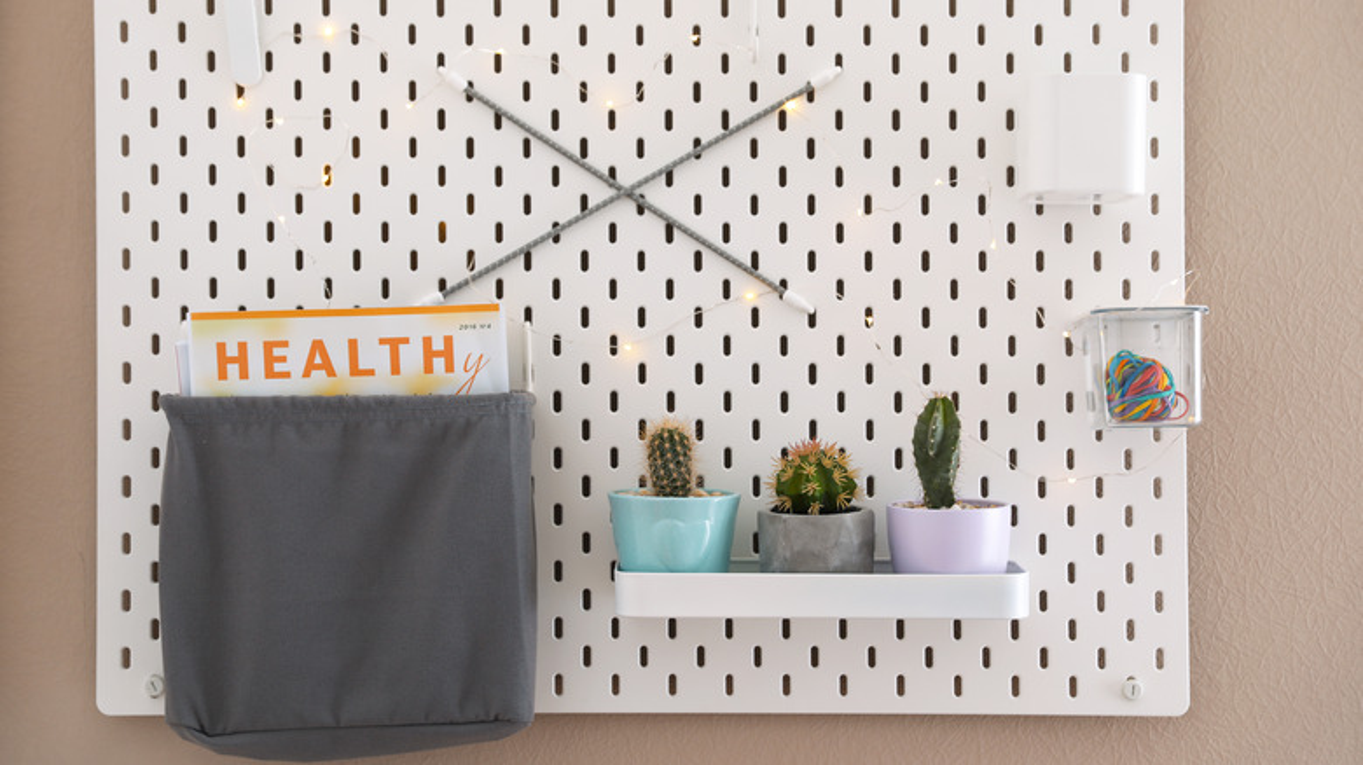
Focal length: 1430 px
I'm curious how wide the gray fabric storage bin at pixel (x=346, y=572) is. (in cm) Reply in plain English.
The physical width of the gray fabric storage bin at pixel (x=346, y=572) comes out to 25.6 cm.
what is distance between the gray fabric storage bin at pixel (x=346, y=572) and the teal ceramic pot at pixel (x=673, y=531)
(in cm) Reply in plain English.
Straight-line distance, the gray fabric storage bin at pixel (x=346, y=572) to the teal ceramic pot at pixel (x=673, y=531): 22.2 cm.
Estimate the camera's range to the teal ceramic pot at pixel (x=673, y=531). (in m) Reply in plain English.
The z-distance from the camera to the teal ceramic pot at pixel (x=673, y=531) is 0.962 m.
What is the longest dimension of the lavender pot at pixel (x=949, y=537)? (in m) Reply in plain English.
At full length, the lavender pot at pixel (x=949, y=537) measures close to 0.081 m.
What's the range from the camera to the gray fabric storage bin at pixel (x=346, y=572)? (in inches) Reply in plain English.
From where the picture was taken, the gray fabric storage bin at pixel (x=346, y=572) is about 38.0 in away.
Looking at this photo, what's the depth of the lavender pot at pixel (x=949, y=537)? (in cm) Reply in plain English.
From where the picture was taken, the lavender pot at pixel (x=949, y=537) is about 95.9 cm away.
